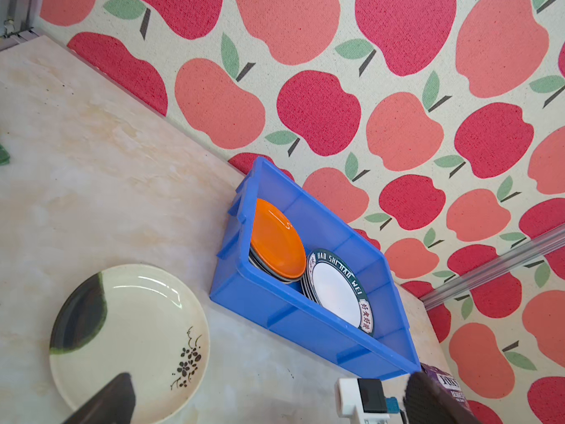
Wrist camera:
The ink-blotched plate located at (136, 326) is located 25cm from the end effector's fingertips.
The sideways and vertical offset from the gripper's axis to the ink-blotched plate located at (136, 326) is 14cm left and 13cm down.
